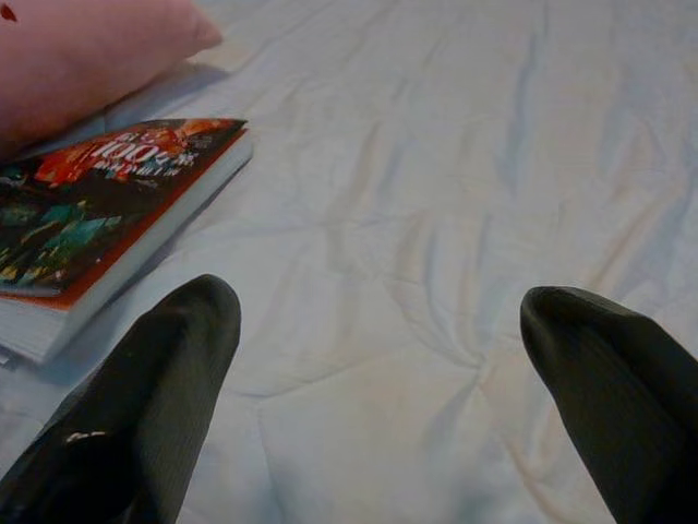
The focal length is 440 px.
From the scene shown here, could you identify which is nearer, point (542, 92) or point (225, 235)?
point (225, 235)

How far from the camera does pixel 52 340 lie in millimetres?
198

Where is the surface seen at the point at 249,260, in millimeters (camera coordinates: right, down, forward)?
(-62, 1, 268)

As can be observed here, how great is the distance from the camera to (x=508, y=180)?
328 mm

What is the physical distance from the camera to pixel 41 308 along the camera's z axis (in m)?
0.20

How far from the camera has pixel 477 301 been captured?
24.8 cm

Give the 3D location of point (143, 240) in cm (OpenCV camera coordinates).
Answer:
(-11.3, -1.0, 23.8)

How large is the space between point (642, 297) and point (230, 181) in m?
0.28

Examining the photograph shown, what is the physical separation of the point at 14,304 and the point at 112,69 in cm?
21.0

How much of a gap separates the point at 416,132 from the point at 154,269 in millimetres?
236

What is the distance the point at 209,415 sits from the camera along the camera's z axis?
3.43 inches

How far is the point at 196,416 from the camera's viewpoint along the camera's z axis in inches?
3.05

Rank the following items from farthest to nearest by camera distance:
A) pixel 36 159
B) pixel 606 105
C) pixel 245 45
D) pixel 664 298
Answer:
1. pixel 245 45
2. pixel 606 105
3. pixel 36 159
4. pixel 664 298

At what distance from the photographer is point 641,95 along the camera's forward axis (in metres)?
0.43

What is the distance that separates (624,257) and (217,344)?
0.27m

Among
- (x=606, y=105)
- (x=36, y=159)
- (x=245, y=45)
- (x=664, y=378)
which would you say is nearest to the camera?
(x=664, y=378)

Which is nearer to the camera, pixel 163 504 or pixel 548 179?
pixel 163 504

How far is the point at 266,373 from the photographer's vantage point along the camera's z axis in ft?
0.72

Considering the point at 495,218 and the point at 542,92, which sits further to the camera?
the point at 542,92

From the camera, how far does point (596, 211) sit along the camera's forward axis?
1.001 feet

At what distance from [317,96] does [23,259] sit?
0.28m

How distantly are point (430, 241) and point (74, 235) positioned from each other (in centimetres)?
20.3

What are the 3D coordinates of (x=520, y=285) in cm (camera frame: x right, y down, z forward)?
(9.9, 1.6, 25.6)
